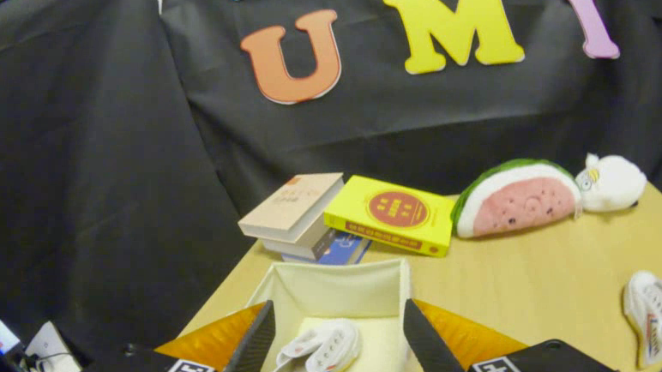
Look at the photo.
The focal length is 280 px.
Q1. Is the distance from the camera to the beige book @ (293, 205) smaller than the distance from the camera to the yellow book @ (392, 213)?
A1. No

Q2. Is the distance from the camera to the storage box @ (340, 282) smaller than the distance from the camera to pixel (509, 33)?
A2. Yes

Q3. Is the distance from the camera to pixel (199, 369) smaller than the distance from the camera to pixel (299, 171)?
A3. Yes

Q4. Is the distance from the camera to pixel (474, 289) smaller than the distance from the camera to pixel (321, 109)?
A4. Yes

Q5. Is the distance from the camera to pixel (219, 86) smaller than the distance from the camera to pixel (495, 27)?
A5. No

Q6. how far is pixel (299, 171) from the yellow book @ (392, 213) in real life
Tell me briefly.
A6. Measured point to point, the yellow book @ (392, 213) and pixel (299, 171) are 0.420 metres apart.

